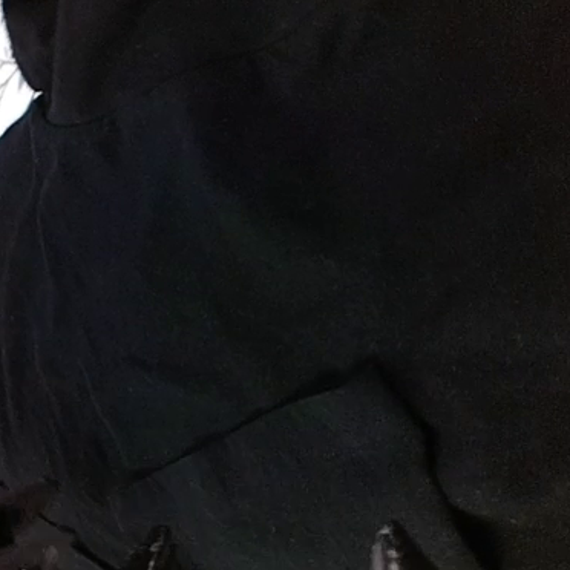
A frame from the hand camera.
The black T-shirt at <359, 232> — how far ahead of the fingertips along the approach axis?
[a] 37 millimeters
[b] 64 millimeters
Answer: [b]
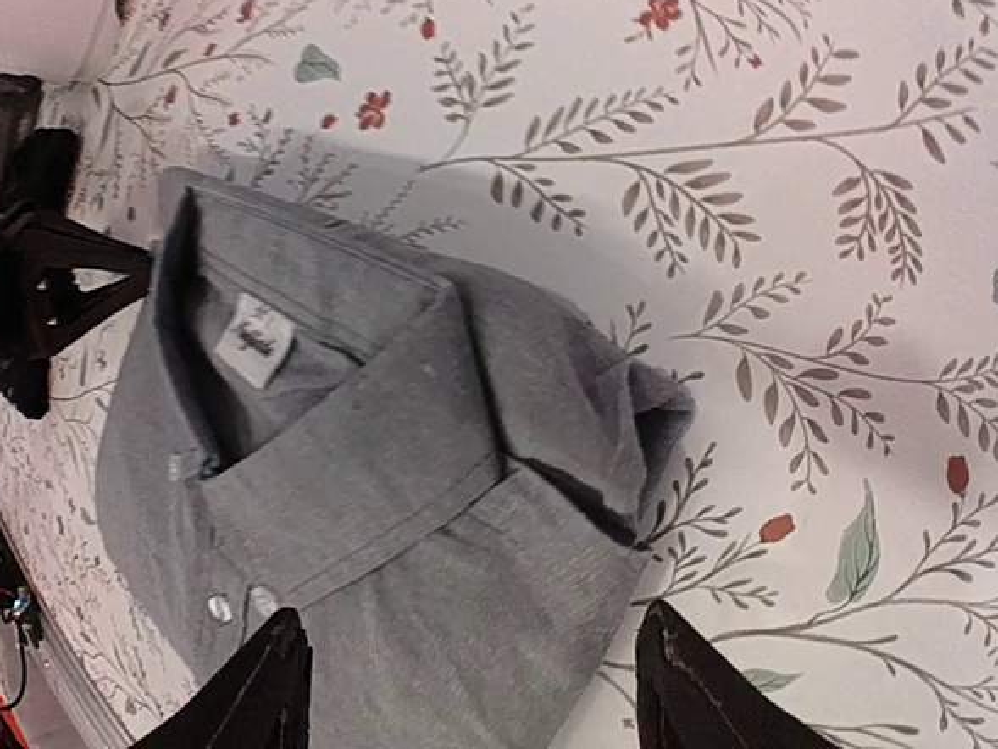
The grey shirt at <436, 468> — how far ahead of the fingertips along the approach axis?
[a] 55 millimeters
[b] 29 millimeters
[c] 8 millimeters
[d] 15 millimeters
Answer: [a]
